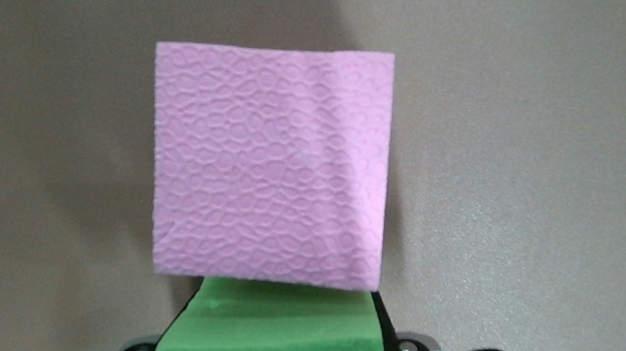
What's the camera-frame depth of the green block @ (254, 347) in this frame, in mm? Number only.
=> 109
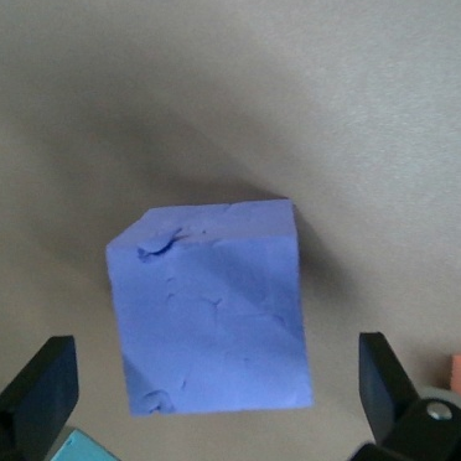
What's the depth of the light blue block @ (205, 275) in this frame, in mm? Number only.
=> 150
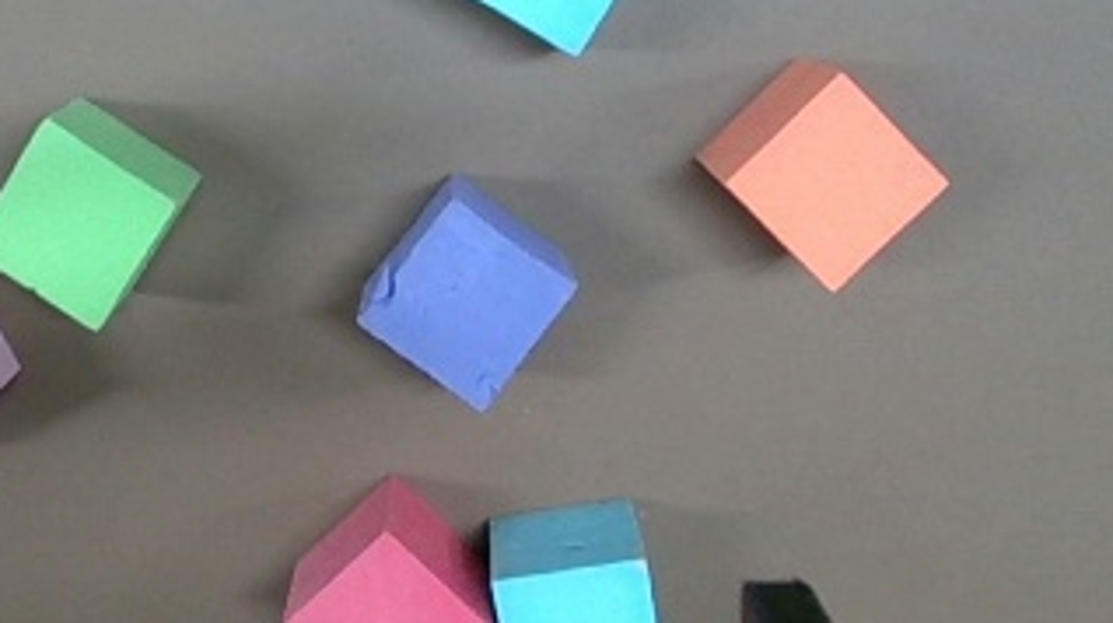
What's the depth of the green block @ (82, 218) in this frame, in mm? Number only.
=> 505
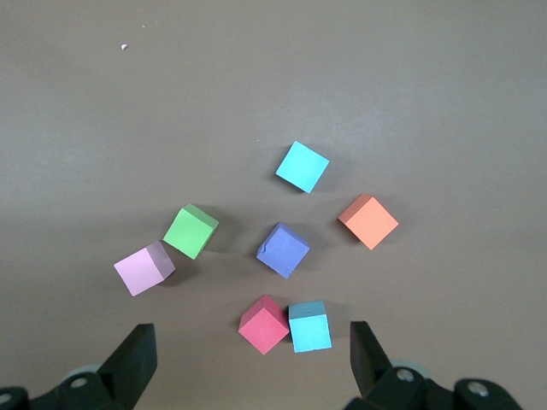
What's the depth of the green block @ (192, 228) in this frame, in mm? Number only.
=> 513
